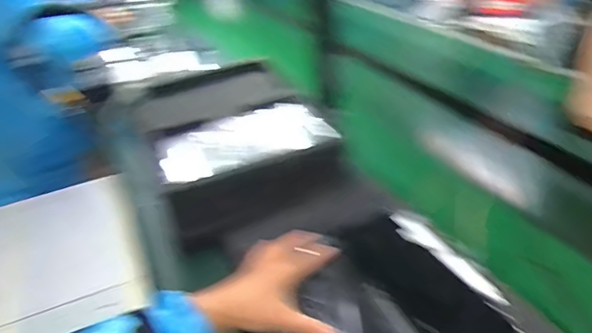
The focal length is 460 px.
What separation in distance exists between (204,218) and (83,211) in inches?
18.27

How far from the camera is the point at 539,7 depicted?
1406 mm

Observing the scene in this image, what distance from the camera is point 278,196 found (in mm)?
732

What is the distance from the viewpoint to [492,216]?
1.914ft

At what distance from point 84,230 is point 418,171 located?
758 mm

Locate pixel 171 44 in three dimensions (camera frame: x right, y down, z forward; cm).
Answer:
(-36.9, -36.1, 134.9)

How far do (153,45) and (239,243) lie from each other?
88.1 cm

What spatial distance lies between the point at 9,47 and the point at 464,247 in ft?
2.88

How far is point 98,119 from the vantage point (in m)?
1.06

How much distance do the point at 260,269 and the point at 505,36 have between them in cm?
123.8

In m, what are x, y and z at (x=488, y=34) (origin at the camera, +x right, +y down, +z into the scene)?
(0.605, -0.416, 1.434)

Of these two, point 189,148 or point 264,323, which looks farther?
point 189,148

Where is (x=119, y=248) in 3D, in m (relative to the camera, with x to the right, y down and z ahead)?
(-0.406, 0.187, 1.048)

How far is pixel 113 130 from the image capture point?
108.0 centimetres

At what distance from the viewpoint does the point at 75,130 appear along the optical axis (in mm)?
1086

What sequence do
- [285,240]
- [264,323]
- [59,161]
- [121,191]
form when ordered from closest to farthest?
[264,323]
[285,240]
[121,191]
[59,161]

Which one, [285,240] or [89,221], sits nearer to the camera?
[285,240]

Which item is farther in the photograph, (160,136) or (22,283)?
(22,283)

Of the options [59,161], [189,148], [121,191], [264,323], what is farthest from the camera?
[59,161]

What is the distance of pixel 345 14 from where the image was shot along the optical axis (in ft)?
4.39

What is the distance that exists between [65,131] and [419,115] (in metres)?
0.82

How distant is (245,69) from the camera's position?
0.96 m

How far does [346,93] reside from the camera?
0.83 meters
